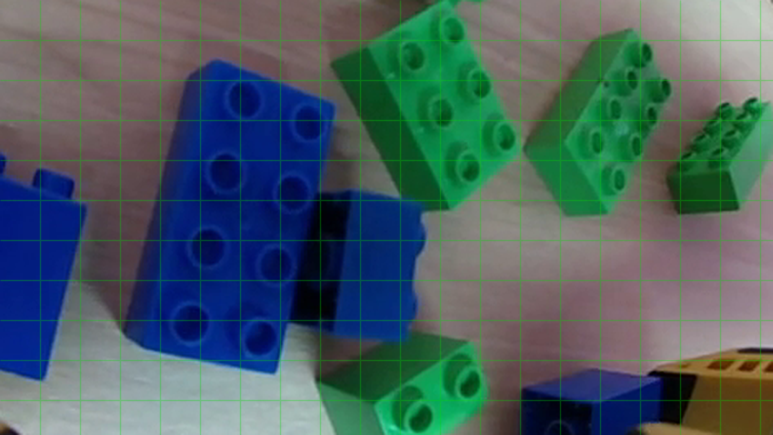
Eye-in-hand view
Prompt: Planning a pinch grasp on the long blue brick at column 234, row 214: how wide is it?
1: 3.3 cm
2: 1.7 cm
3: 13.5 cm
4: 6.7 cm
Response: 1

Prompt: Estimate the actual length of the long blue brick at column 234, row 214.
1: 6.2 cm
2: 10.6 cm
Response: 1

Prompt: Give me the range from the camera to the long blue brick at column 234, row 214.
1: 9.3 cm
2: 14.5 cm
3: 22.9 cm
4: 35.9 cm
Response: 2

